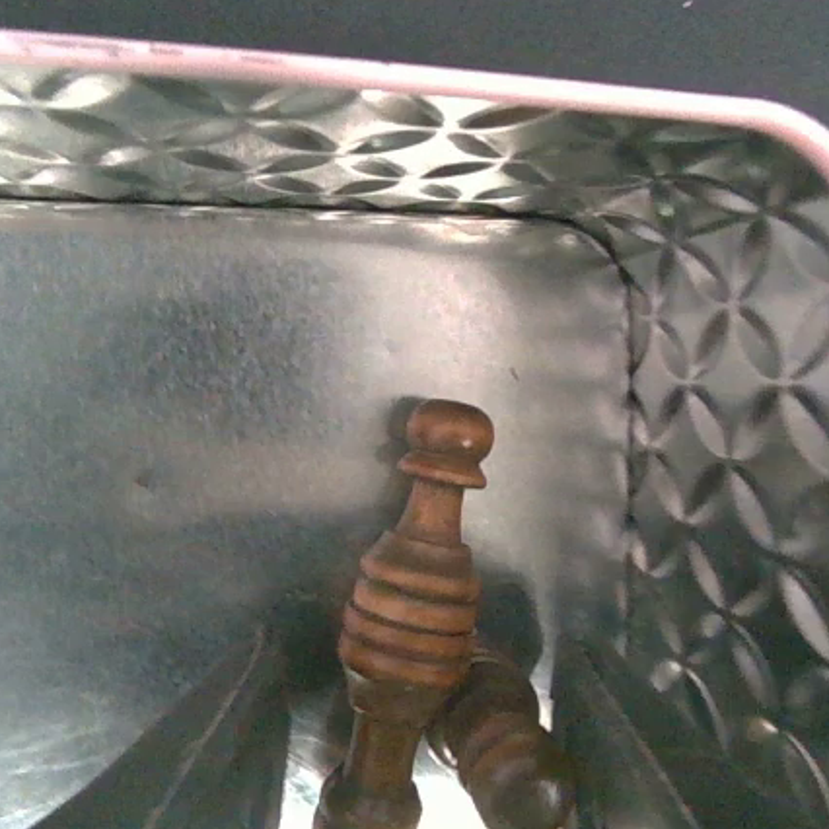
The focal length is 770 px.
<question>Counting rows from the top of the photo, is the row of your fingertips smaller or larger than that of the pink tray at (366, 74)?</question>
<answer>larger</answer>
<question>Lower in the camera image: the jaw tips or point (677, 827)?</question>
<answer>point (677, 827)</answer>
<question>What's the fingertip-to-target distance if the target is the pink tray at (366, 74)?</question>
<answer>71 mm</answer>
